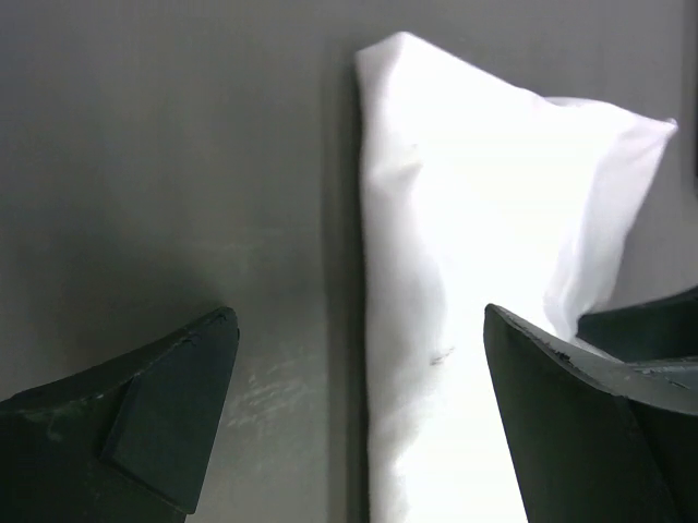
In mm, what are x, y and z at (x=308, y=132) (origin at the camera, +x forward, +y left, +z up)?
(169, 18, 52)

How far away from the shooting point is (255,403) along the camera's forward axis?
0.530 feet

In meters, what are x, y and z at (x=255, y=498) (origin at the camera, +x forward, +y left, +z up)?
(0.164, 0.038, -0.092)

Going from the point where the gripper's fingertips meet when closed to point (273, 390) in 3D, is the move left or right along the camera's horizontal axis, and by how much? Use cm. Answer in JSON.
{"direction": "left", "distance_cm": 3.3}

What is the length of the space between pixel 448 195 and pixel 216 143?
0.311ft

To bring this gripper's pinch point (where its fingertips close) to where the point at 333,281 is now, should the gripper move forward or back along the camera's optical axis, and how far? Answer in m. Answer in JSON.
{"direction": "forward", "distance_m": 0.031}

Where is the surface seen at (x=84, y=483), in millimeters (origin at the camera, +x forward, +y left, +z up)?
(69, 44, -36)

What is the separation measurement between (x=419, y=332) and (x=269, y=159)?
8.7 centimetres

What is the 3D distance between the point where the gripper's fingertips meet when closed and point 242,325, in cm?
4.3

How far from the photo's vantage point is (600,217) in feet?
0.879

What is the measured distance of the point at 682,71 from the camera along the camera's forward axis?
0.442 meters

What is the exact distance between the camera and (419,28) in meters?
0.203

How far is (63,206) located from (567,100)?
23.5cm

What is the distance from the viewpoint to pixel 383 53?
0.538 feet

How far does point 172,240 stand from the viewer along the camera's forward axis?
14.0 centimetres

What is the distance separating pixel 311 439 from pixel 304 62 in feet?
0.503

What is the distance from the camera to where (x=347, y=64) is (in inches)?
7.03

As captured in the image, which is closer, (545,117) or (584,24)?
(545,117)

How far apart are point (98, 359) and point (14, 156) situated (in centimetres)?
6.1

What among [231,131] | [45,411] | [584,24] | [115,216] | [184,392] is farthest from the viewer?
[584,24]

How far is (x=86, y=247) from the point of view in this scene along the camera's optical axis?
125 mm

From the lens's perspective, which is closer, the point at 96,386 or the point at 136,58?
the point at 96,386

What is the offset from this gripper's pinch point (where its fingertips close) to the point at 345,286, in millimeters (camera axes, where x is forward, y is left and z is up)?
(35, 5, 9)

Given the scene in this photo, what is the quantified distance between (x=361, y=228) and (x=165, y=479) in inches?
4.79

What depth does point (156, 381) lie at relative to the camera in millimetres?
92

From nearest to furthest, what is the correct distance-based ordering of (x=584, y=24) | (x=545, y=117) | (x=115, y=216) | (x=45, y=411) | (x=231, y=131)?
(x=45, y=411) < (x=115, y=216) < (x=231, y=131) < (x=545, y=117) < (x=584, y=24)

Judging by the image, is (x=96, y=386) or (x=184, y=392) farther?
(x=184, y=392)
